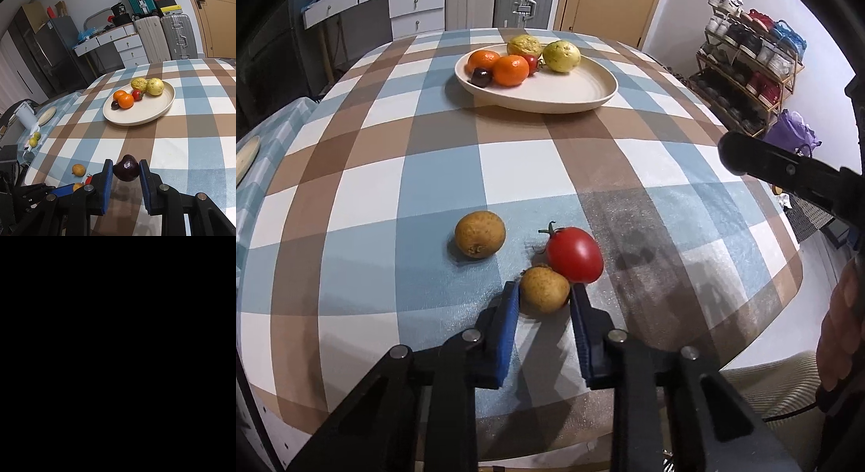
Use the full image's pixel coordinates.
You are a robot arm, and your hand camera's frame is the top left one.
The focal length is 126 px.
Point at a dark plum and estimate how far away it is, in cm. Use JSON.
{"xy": [126, 170], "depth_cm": 11.4}
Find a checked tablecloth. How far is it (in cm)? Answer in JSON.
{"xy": [202, 122], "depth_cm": 22.4}
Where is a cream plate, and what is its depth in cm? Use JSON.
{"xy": [162, 112], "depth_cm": 25.4}
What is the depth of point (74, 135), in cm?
35.8
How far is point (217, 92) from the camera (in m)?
0.262
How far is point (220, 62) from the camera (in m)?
0.371
